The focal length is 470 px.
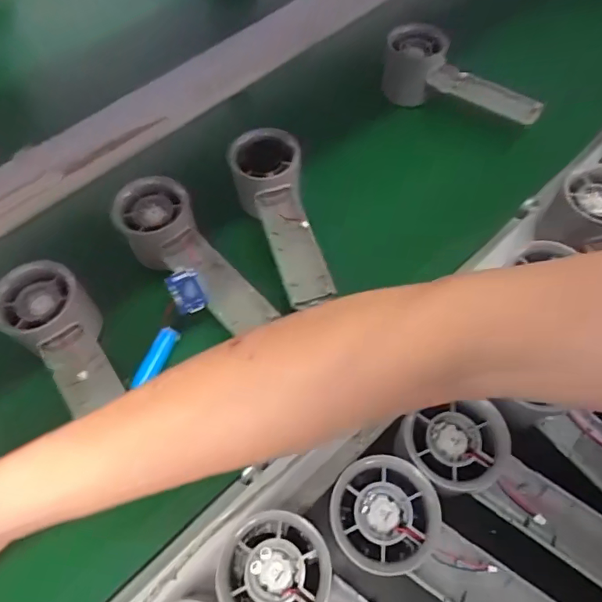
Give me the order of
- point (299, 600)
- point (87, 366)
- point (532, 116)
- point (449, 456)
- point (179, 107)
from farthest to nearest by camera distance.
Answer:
point (179, 107) > point (532, 116) > point (87, 366) > point (449, 456) > point (299, 600)

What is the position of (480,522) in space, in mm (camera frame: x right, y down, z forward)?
(112, 139, 293)

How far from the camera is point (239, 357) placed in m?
0.211

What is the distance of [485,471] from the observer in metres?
0.261

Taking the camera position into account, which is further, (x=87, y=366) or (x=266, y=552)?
(x=87, y=366)

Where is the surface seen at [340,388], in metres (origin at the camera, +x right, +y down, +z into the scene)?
(0.017, 0.038, 0.205)

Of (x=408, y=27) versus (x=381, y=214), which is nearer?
(x=408, y=27)

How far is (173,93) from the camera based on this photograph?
514mm

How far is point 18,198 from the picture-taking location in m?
0.436

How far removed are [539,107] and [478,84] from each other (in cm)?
6.0

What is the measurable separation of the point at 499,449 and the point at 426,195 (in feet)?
1.432

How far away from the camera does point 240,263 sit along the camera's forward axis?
1.196 ft

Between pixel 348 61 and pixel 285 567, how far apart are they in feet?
1.697

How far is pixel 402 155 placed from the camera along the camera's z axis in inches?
22.18

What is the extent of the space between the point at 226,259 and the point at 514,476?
0.248 metres

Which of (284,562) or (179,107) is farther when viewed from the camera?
(179,107)

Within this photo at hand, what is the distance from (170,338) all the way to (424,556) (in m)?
0.224

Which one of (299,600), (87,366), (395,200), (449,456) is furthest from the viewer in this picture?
(395,200)

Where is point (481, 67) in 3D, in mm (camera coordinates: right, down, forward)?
(211, -274, 549)

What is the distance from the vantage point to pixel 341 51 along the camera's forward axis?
550 mm

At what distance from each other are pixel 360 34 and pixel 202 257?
0.370 meters

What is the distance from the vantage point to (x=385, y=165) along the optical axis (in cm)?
58.2

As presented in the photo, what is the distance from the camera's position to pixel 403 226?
2.266ft
